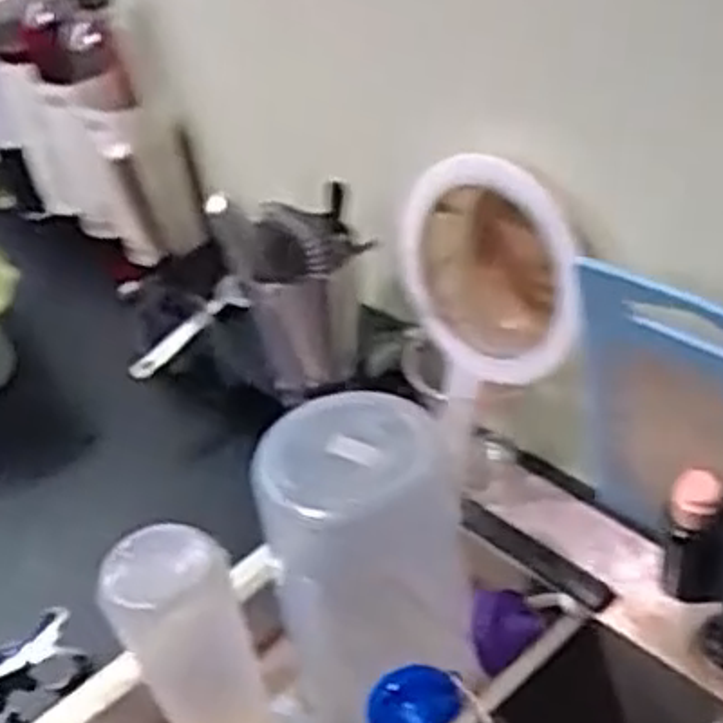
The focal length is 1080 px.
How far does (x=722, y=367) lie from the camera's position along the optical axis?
1.885ft

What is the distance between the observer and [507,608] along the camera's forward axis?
722mm

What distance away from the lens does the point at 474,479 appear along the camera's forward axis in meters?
0.785

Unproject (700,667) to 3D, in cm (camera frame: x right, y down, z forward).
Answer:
(21.4, 19.3, 65.3)

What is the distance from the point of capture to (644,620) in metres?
0.683

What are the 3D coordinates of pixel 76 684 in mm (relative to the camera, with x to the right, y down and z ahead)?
(-189, 214, 711)

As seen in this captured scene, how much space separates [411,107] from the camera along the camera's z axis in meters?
0.659

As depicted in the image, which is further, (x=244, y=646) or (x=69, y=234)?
(x=69, y=234)

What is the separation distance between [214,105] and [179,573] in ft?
1.310

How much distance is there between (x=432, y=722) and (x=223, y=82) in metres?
0.478

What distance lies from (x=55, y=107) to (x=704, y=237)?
1.809 ft

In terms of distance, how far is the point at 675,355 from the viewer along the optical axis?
1.936ft

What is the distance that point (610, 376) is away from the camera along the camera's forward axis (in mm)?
661

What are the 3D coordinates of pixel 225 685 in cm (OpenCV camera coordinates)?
(-8.6, 20.3, 66.6)

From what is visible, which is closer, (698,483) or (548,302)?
(698,483)

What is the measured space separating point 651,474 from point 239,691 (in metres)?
0.316

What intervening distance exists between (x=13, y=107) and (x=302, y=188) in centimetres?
31.1

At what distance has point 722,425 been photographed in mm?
621

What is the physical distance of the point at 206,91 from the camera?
854 millimetres

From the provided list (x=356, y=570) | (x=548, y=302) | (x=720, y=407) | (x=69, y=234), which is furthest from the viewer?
(x=69, y=234)

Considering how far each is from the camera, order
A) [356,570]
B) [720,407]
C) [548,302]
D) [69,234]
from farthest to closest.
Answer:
[69,234] → [356,570] → [548,302] → [720,407]

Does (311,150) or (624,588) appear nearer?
(624,588)

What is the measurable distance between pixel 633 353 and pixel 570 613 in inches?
7.31
